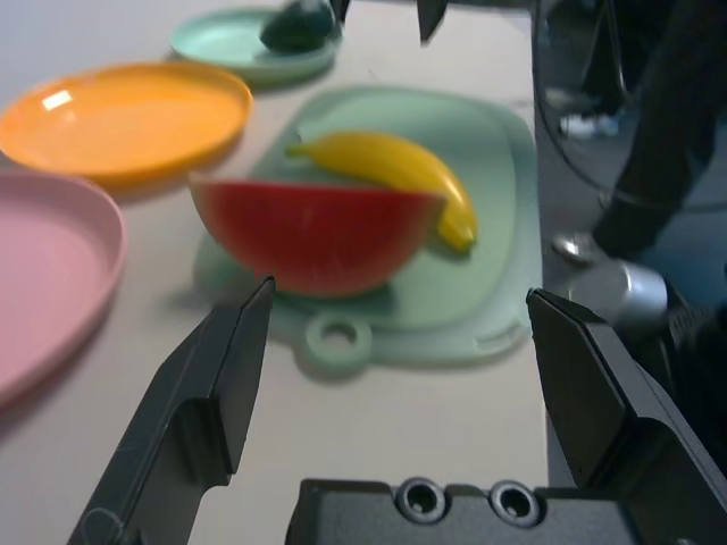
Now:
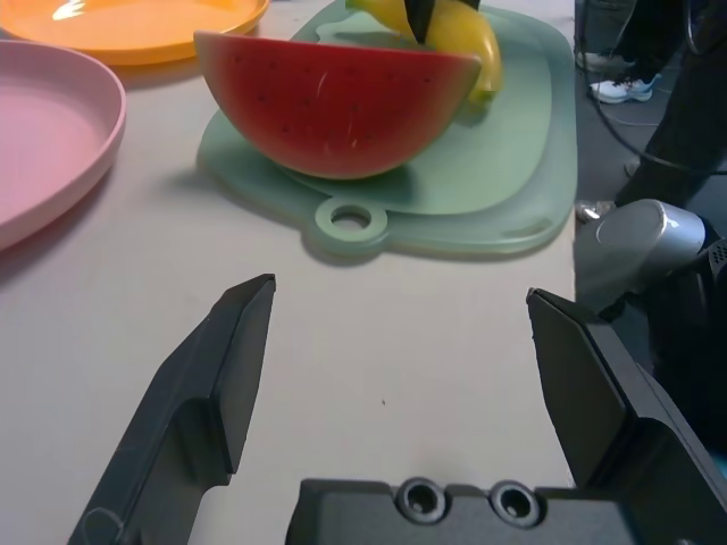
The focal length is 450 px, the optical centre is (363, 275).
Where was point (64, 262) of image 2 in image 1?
[74, 396]
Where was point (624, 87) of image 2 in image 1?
[591, 123]
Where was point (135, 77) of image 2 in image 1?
[131, 190]
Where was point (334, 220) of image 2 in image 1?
[323, 337]
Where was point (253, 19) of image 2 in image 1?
[238, 126]
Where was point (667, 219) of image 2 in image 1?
[631, 282]
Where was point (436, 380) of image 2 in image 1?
hidden
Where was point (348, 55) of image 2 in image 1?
[328, 194]
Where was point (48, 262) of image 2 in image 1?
[59, 397]
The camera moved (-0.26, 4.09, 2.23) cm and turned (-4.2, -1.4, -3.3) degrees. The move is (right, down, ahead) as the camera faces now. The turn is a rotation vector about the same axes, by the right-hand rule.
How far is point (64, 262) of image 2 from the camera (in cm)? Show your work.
In image 1: (74, 396)
Lens distortion: small
Corrected for the turn = (74, 396) rotated by (4.2, 1.4, 3.3) degrees = (88, 344)
Parallax in y = 344 - 262 = 82 px
Pixels from centre = 344 - 275 = 69 px
Depth = (focal length * move down - pixels from centre * move ahead) / parallax = (450 * 4.09 - 69 * 2.23) / 82 = (1840.5 - 153.87) / 82 = 1686.63 / 82 = 20.6 cm
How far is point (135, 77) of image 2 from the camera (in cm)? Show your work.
In image 1: (131, 190)
Lens distortion: small
Corrected for the turn = (131, 190) rotated by (4.2, 1.4, 3.3) degrees = (147, 143)
Parallax in y = 143 - 77 = 66 px
Pixels from centre = 143 - 275 = -132 px
Depth = (focal length * move down - pixels from centre * move ahead) / parallax = (450 * 4.09 - (-132) * 2.23) / 66 = (1840.5 - (-294.36)) / 66 = 2134.86 / 66 = 32.3 cm
